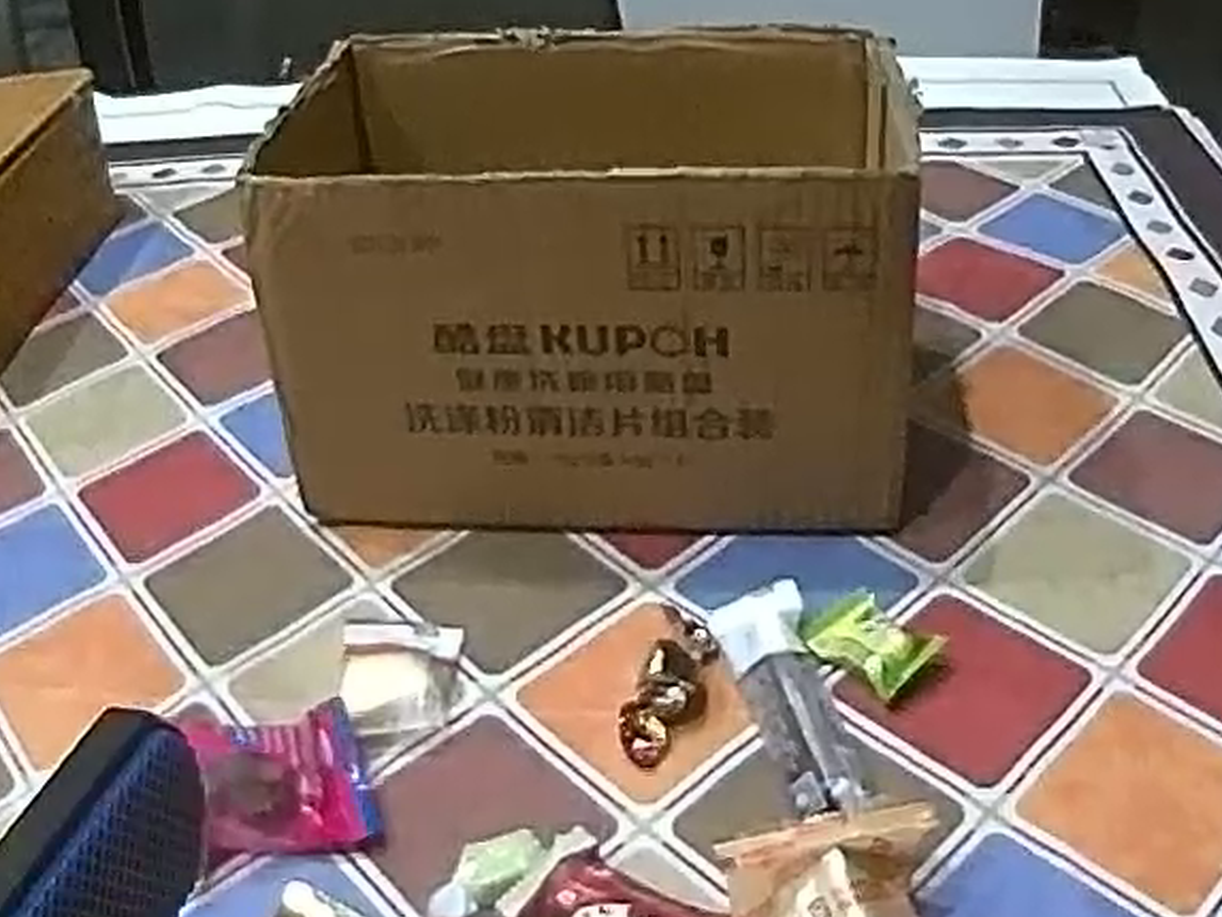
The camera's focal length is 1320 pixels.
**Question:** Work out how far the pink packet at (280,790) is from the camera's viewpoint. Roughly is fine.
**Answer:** Roughly 37 centimetres.

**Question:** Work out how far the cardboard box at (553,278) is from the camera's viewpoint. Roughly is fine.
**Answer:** Roughly 43 centimetres.

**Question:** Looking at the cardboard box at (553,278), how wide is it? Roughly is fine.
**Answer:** Roughly 23 centimetres.

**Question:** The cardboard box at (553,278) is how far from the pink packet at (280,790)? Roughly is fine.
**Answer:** Roughly 19 centimetres.

